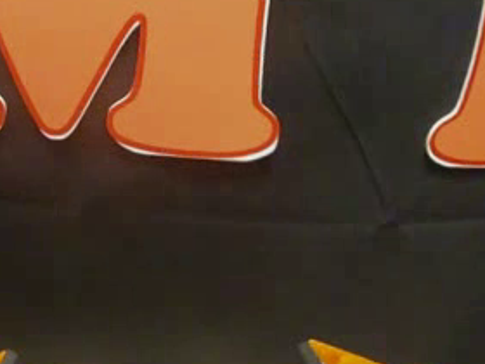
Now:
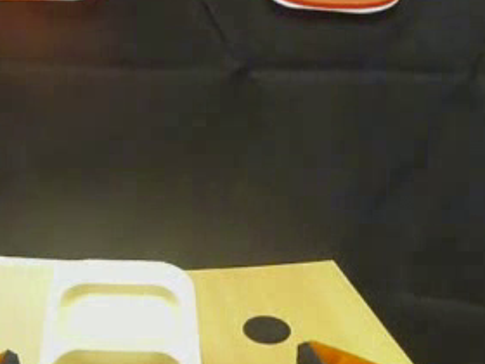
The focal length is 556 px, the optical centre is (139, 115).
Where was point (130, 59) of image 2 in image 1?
[290, 213]
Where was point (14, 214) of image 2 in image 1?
[146, 342]
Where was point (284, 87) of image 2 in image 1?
[429, 237]
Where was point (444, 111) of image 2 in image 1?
out of view
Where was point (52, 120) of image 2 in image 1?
[202, 264]
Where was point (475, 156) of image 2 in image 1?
out of view
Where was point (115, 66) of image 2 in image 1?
[273, 219]
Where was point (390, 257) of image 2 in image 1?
out of view
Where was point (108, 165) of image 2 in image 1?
[249, 305]
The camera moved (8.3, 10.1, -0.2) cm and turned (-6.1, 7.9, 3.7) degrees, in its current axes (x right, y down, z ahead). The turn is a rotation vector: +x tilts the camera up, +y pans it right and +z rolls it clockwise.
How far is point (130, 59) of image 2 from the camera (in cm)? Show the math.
Same point in image 1: (290, 213)
Lens distortion: too large to triangulate
Depth by eye ≈ 52.4 cm
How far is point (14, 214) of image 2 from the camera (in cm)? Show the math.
Same point in image 1: (146, 342)
Lens distortion: too large to triangulate
Depth by eye ≈ 60.3 cm
